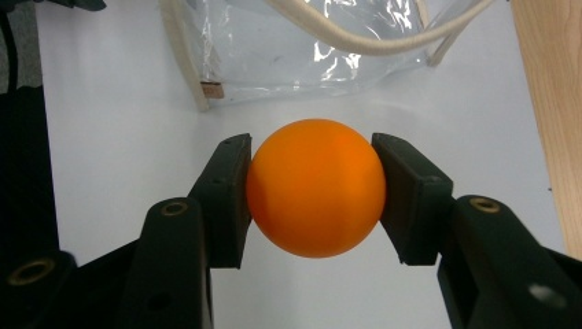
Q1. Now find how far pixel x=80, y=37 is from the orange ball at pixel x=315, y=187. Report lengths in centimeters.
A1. 35.8

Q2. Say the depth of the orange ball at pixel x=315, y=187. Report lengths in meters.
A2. 0.084

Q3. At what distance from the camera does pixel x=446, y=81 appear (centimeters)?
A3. 30.6

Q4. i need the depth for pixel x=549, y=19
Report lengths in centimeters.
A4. 32.0

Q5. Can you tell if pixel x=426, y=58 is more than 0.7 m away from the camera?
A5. no

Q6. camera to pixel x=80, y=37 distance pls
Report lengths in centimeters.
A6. 31.7

